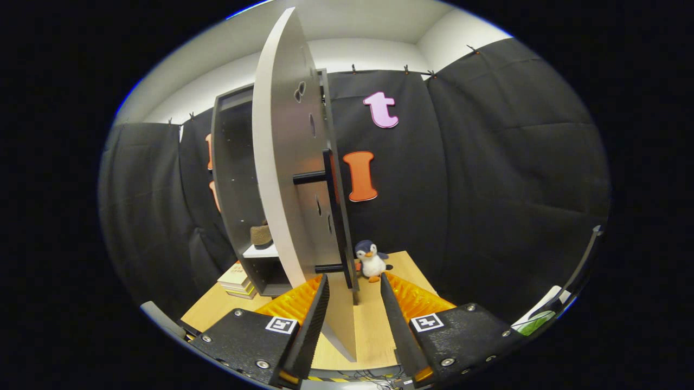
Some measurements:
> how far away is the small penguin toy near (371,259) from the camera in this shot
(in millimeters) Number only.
740
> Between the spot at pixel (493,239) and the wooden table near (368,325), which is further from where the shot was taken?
spot at pixel (493,239)
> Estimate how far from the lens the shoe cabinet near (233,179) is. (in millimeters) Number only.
523
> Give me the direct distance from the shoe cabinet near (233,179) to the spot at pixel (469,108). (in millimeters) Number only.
1139
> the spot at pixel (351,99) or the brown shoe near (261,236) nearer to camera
brown shoe near (261,236)
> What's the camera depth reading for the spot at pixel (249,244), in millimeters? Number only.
563
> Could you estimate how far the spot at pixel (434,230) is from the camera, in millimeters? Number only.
991
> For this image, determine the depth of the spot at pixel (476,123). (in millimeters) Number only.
646
